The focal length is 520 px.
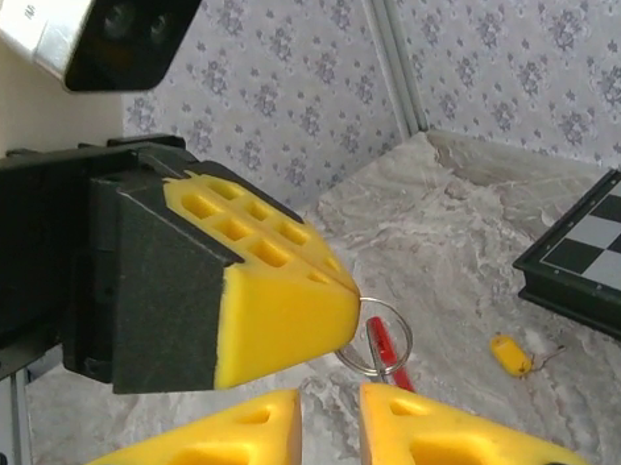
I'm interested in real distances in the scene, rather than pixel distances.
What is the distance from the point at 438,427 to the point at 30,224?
0.354 ft

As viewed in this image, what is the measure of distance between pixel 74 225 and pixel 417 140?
30.39 inches

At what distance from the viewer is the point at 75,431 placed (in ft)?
1.900

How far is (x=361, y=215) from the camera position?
73.0cm

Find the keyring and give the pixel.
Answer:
[361,348]

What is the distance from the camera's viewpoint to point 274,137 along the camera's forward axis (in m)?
0.814

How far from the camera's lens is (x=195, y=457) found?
74mm

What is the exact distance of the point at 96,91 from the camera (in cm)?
13.4

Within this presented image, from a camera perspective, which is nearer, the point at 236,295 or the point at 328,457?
the point at 236,295

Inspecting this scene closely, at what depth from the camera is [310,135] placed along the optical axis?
0.844m

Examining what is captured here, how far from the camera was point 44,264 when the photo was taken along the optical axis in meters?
0.137

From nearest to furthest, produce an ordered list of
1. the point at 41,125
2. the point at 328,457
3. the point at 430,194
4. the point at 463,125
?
1. the point at 41,125
2. the point at 328,457
3. the point at 430,194
4. the point at 463,125

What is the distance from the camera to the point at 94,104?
0.155m

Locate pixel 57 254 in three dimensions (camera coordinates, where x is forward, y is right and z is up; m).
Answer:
(0.140, -0.068, -0.006)

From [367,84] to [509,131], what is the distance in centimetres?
25.1

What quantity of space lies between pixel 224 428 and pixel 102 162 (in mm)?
96

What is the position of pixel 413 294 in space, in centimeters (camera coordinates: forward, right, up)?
(56.5, 11.3, -6.8)

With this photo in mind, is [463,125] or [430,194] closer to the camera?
[430,194]
